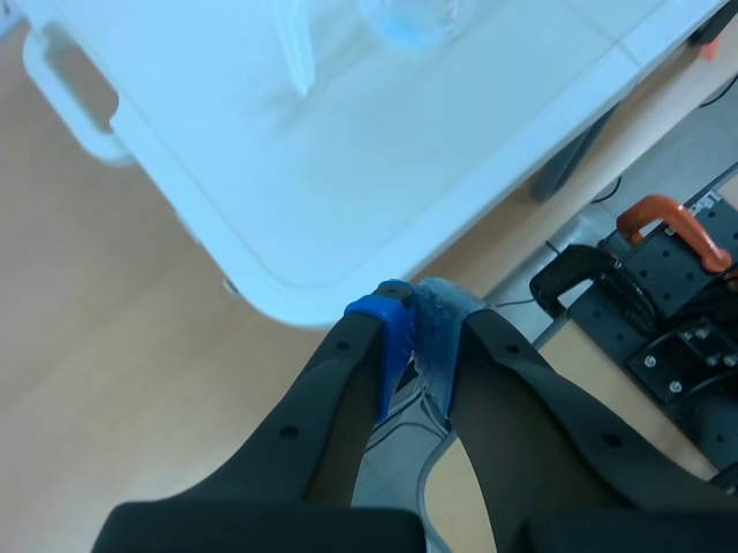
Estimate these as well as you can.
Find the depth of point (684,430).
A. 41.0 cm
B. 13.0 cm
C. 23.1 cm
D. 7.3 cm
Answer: A.
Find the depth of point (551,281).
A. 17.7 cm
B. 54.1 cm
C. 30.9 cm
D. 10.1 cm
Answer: B.
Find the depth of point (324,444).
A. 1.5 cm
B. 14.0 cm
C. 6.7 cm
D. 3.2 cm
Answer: C.
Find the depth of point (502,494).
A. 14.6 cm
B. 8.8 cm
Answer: B.
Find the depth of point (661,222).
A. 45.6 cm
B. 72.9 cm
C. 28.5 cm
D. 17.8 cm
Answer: A.
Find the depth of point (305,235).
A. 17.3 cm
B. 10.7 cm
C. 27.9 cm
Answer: C.
